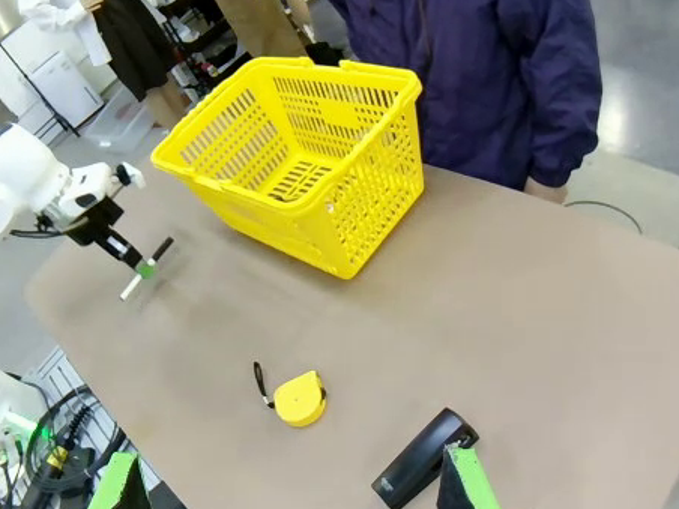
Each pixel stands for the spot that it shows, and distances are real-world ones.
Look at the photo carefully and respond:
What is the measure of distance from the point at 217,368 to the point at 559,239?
1.724 feet

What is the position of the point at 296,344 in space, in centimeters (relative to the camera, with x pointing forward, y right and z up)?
(76.2, -5.9, -12.6)

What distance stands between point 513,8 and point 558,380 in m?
0.44

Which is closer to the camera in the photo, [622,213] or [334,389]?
[334,389]

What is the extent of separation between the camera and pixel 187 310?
0.93 m

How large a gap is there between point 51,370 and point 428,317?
0.84 metres

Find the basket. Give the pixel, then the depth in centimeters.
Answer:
(368,150), 65.3 centimeters

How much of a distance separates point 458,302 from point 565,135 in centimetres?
28.3

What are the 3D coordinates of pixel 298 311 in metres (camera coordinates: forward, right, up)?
(0.801, -0.060, -0.084)

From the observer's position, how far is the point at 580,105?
0.68 metres

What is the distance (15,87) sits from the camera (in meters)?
3.44

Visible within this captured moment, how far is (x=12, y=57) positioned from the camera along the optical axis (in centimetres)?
331.6

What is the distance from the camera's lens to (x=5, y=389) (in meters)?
0.92

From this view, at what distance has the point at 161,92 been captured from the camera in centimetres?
249.9

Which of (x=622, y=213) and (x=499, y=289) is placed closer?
(x=499, y=289)

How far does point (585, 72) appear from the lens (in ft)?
2.10

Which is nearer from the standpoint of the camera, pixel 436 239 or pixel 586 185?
pixel 436 239

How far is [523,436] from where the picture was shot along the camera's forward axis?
537mm
